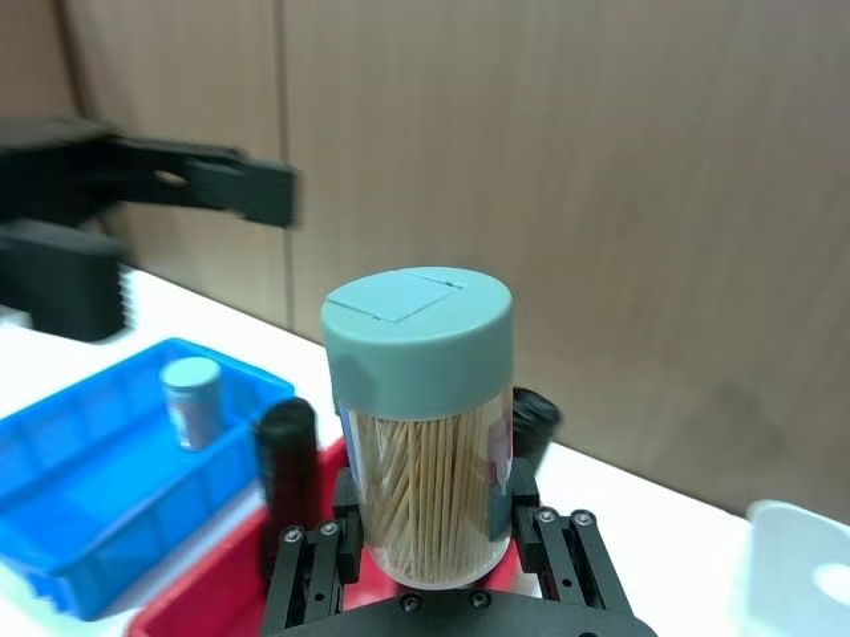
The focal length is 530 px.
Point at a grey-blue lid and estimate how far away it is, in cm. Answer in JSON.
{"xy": [417, 337], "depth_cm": 10.4}
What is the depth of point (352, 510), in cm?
14.2
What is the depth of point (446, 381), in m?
0.108
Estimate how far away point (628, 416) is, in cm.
52.9
